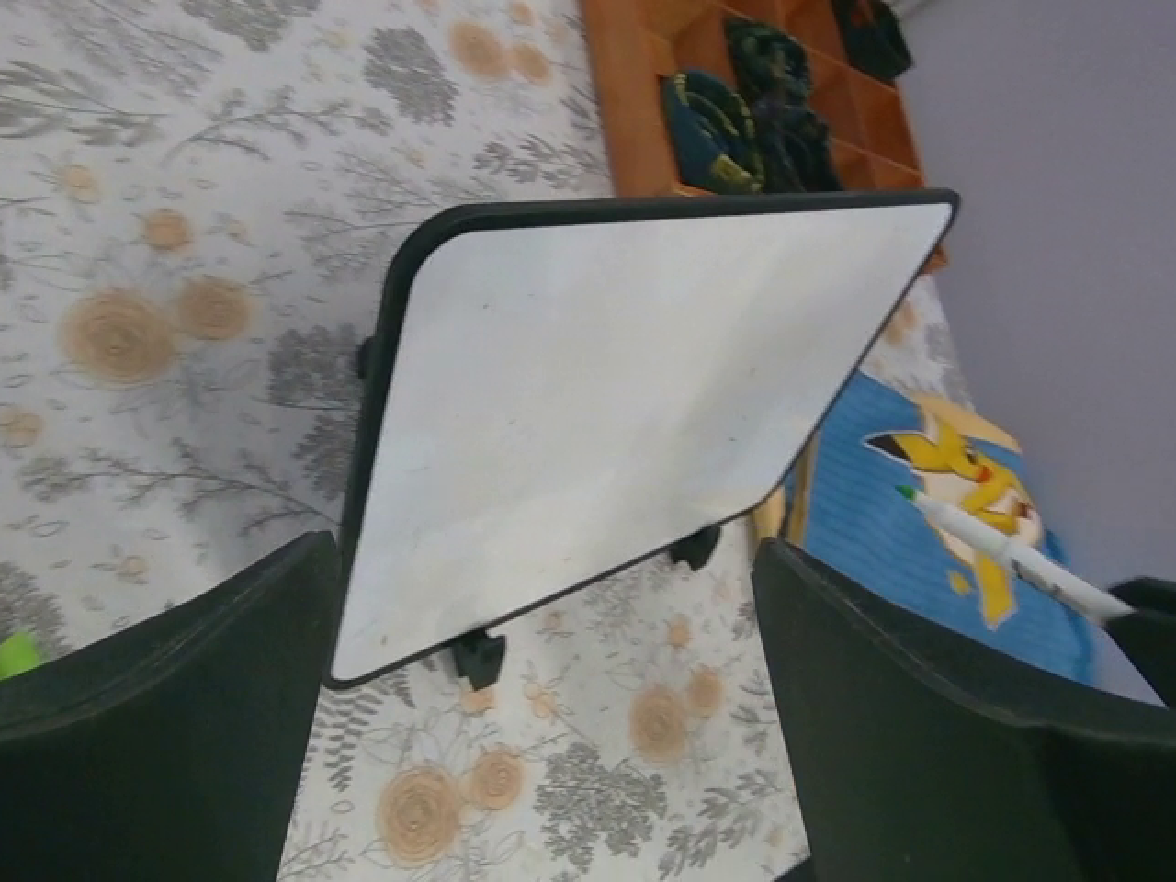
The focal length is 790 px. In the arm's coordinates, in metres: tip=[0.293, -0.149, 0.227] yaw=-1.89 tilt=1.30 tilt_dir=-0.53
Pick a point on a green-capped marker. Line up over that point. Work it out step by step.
Green-capped marker: at (19, 644)
Where the gripper would land: (228, 652)
Gap right in the image: about -0.072 m
Gap up in the image: about -0.003 m
Image right, in the arm's axes = (cos(yaw), sin(yaw)) = (cos(-1.89), sin(-1.89)) = (-0.314, -0.949)
Image up, in the arm's axes = (-sin(yaw), cos(yaw)) = (0.949, -0.314)
Move = gap right * image right + gap up * image up = -0.072 * (-0.314, -0.949) + (-0.003) * (0.949, -0.314) = (0.020, 0.069) m
Goal = tip + move = (0.293, -0.149) + (0.020, 0.069) = (0.313, -0.080) m
Length of the move = sqrt(0.020^2 + 0.069^2) = 0.072 m
Lined up before moving (within 0.02 m)? 0.072 >= 0.02, so no
